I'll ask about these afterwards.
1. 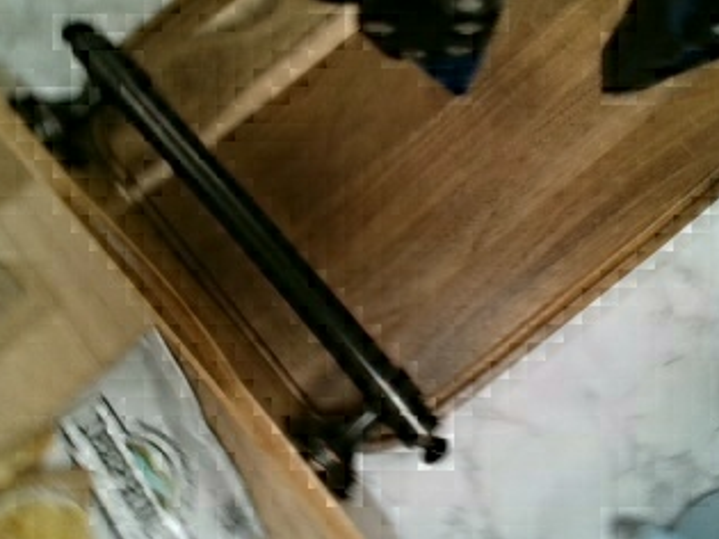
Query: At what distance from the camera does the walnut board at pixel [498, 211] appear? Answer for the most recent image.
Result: 43 centimetres
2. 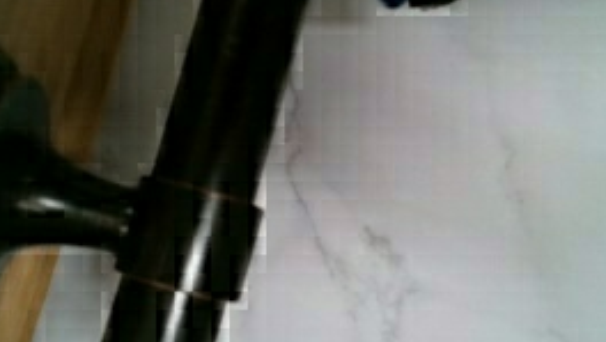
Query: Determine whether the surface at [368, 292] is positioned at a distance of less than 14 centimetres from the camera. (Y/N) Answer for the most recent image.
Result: N
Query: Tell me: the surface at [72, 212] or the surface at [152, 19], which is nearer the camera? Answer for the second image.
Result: The surface at [72, 212]
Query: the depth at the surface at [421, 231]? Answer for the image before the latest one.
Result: 43 centimetres
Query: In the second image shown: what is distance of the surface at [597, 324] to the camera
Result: 24 centimetres
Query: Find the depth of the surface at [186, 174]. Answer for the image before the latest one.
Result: 37 centimetres
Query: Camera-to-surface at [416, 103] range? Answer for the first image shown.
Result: 44 centimetres
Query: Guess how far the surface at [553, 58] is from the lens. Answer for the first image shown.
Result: 44 centimetres
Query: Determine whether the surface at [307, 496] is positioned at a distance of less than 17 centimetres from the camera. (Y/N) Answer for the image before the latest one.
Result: N
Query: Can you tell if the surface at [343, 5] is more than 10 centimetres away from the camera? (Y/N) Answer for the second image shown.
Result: Y
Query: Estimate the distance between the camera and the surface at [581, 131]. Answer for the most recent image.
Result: 24 centimetres
